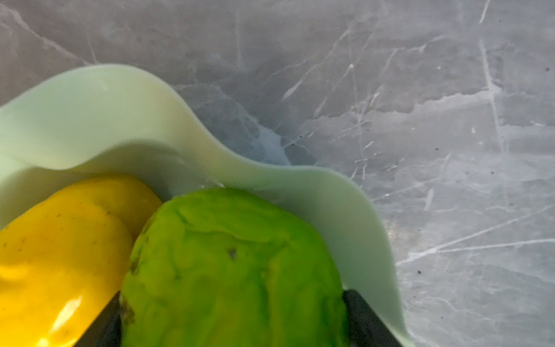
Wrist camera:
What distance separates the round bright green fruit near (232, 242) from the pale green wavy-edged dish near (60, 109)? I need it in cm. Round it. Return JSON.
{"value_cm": 7}

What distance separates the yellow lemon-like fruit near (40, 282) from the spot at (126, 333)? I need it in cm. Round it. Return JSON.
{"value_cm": 4}

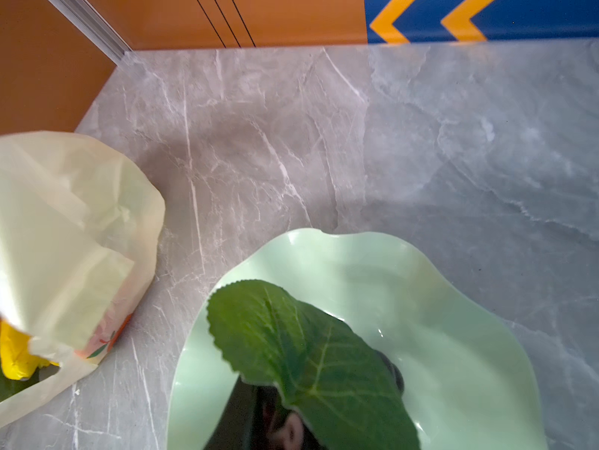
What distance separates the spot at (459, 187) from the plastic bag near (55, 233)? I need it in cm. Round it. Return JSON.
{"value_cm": 29}

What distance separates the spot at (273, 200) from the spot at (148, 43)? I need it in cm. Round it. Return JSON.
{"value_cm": 54}

